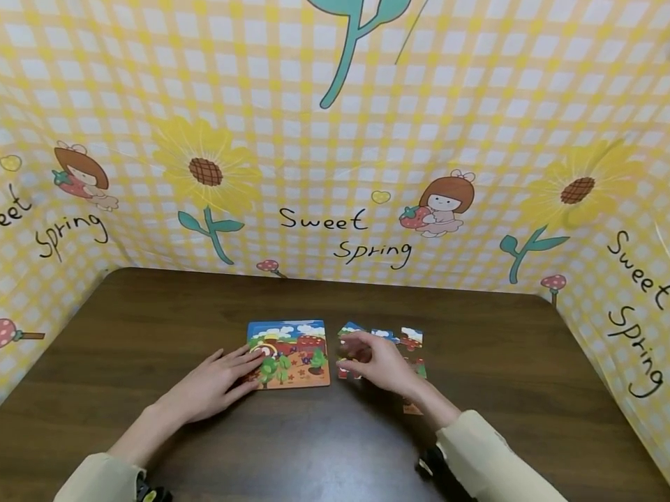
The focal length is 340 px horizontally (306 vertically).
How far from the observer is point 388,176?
1.821ft

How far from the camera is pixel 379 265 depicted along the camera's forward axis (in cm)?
73.5

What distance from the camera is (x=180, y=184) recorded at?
23.28 inches

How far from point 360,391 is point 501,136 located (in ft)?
1.65

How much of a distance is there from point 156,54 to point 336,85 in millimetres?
229

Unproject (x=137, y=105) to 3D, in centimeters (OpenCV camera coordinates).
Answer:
(-28.9, -23.6, 49.3)

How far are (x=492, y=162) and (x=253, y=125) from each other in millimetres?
371

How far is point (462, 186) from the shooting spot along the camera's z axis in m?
0.58

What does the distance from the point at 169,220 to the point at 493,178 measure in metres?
0.59

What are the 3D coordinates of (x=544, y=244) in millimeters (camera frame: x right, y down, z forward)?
(417, -14, 688)

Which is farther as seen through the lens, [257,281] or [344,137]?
[257,281]

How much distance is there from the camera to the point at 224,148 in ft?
1.67

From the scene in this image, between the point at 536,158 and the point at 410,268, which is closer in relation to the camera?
the point at 536,158

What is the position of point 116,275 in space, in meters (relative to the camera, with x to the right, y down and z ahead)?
(-0.502, 0.063, 0.772)

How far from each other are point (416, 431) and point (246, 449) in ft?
0.85

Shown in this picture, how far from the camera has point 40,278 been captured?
23.44 inches

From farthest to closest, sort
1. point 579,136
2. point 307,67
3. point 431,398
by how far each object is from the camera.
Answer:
point 579,136
point 431,398
point 307,67

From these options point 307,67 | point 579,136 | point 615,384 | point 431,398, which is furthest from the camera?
point 615,384

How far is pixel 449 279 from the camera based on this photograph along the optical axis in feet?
2.51

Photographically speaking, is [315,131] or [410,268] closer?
[315,131]

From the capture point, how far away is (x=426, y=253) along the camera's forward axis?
0.70 meters

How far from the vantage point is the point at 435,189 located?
588 millimetres

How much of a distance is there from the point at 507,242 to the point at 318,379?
46.1 cm
